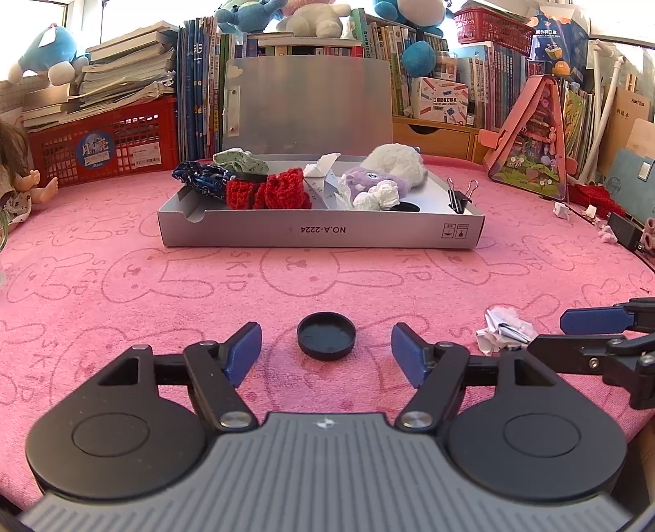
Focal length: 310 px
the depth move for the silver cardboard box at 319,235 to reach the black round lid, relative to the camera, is closer
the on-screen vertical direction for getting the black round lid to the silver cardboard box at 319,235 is up
